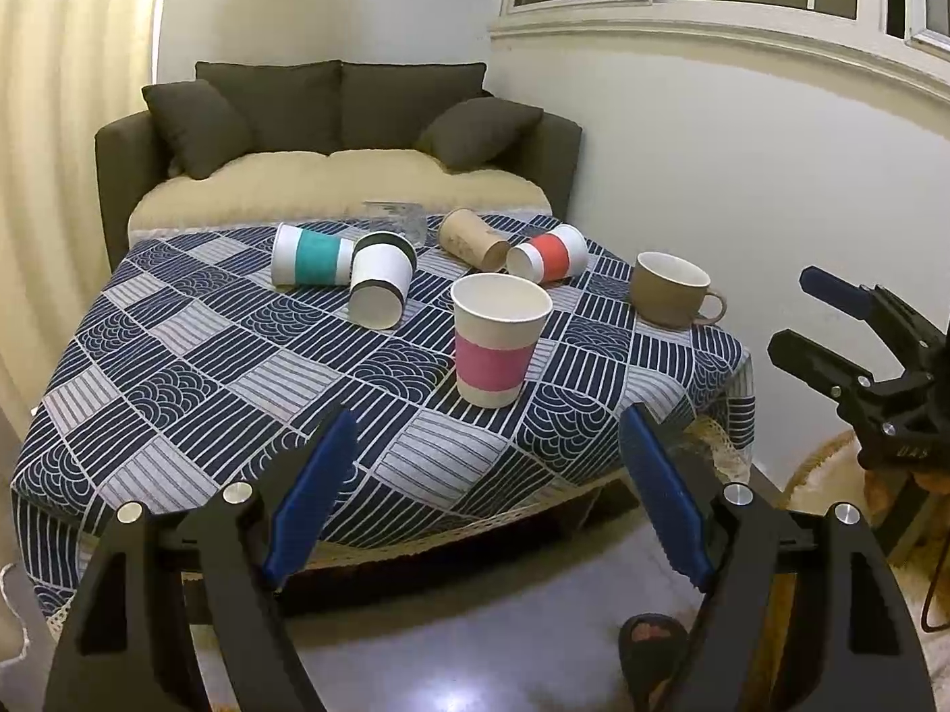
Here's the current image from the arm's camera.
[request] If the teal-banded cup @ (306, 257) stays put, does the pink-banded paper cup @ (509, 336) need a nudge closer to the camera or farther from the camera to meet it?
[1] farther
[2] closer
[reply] 1
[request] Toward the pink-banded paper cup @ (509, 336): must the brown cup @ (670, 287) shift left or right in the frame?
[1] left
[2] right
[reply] 1
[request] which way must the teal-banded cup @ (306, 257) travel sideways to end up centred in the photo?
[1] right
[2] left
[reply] 1
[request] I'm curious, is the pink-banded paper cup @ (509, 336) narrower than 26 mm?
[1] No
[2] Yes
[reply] 1
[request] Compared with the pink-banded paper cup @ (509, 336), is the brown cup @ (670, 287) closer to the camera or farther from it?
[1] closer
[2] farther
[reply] 2
